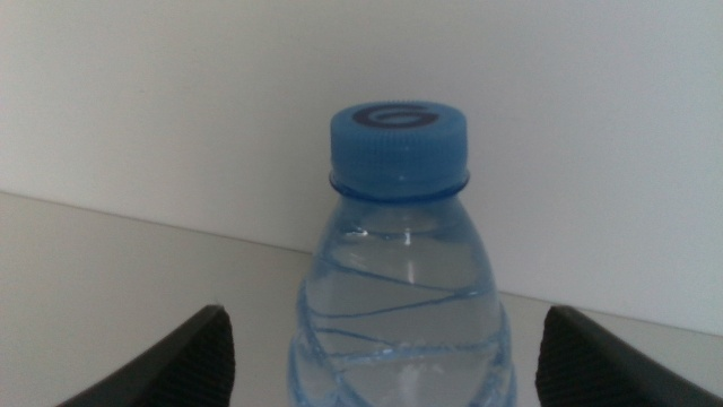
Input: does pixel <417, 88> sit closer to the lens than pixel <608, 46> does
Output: no
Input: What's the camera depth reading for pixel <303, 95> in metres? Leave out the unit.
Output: 0.307
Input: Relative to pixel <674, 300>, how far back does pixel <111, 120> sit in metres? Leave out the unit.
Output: 0.082
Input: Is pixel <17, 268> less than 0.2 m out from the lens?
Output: no
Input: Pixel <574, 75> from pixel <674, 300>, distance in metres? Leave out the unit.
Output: 0.141
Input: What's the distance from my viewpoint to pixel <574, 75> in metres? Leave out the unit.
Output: 0.249
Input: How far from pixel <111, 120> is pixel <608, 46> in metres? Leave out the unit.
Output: 0.320
